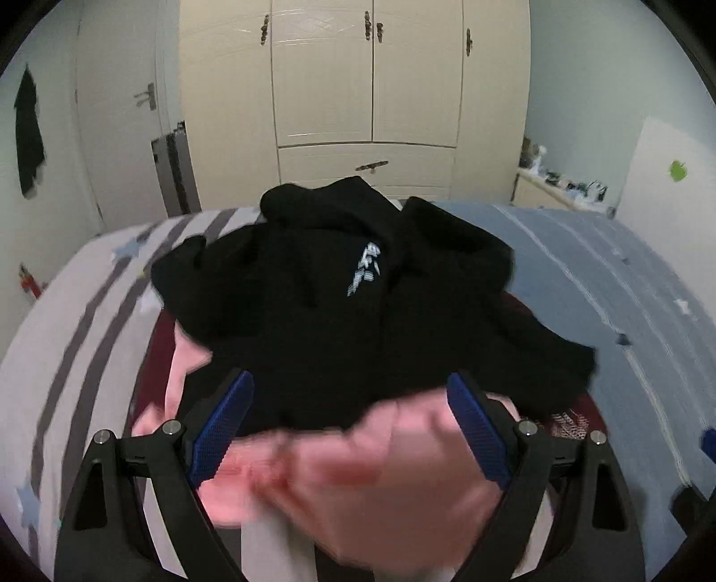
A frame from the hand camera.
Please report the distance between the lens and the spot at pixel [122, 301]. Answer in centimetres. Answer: 30.6
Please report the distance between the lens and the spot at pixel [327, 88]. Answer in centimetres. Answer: 87.1
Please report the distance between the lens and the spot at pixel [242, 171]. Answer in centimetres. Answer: 102.9
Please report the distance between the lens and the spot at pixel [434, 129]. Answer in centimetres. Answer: 103.4
